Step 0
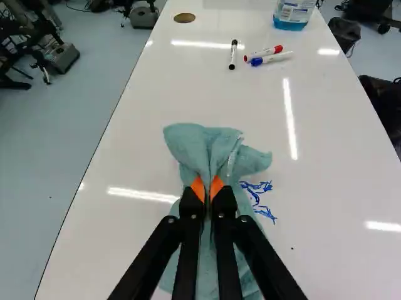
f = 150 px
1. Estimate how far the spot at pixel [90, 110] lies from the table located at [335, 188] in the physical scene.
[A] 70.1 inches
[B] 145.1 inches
[A]
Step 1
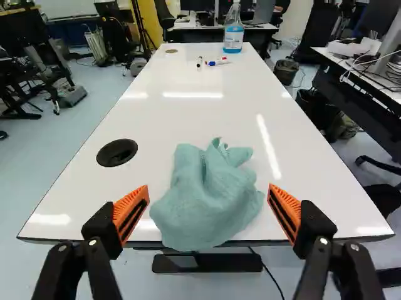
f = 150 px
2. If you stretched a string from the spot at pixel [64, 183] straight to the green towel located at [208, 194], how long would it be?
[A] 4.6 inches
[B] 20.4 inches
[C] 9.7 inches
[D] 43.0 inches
[C]
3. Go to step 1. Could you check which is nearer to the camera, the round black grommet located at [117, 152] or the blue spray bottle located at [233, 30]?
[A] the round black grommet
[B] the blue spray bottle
[A]
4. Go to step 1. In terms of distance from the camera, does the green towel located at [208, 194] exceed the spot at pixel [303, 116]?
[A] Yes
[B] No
[B]
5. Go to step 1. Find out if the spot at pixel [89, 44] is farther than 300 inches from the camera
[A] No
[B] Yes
[A]
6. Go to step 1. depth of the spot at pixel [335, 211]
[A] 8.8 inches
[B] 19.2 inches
[A]
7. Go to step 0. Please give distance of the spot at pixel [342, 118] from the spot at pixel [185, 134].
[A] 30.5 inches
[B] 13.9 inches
[B]
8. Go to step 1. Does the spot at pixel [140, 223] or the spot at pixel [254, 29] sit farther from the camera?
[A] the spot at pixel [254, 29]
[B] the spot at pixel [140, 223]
[A]
